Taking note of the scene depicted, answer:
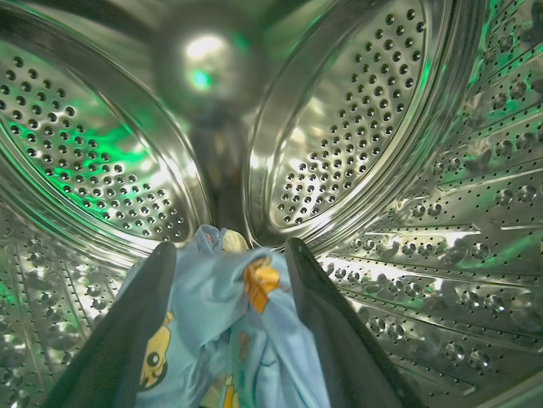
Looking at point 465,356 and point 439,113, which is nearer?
point 465,356

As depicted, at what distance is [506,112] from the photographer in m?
0.254

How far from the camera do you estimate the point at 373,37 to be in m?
0.287

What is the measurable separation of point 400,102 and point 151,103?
27.6 centimetres

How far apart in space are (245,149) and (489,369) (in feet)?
0.898

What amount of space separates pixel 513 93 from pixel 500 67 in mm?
29

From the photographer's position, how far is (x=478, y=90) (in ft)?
0.912

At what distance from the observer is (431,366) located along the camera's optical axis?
229 millimetres

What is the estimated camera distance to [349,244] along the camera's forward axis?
0.366 m

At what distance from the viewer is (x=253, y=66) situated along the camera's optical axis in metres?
0.273

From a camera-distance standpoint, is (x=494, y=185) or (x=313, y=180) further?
(x=313, y=180)

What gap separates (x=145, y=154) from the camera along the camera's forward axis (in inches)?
12.43

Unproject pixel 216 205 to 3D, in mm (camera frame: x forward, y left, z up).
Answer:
(344, 70, -2)

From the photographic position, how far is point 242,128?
11.88 inches

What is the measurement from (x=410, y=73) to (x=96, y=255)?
419 mm

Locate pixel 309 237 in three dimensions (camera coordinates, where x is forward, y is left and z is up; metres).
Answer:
(0.378, -0.049, -0.044)
